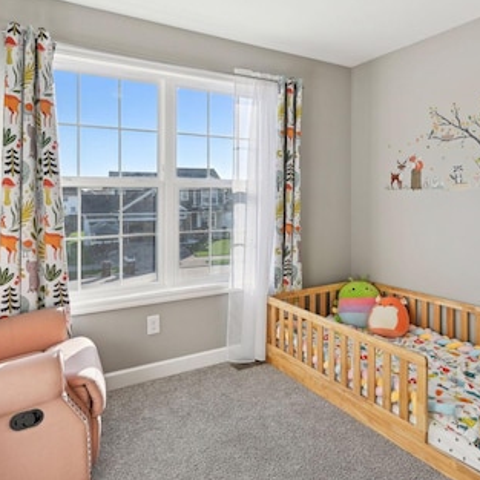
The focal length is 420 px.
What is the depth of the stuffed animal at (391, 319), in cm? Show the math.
Opposite edges: (367, 319), (410, 319)
Physical size ≈ 29.4 cm
Size in pixels = 410 - 367 = 43 px
Depth = focal length × physical size / size in pixels = 420 × 29.4 / 43 = 287.2 cm
